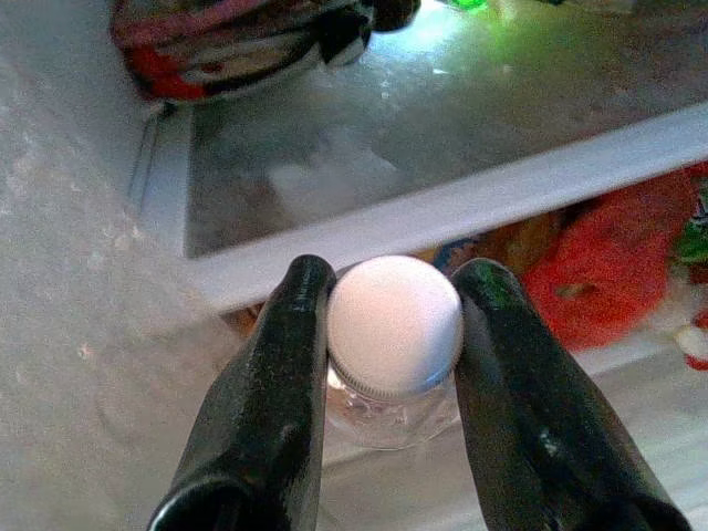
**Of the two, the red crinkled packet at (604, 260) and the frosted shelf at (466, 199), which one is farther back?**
the red crinkled packet

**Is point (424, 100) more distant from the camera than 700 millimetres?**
no

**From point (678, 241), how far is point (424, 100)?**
221 millimetres

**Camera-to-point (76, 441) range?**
138 millimetres

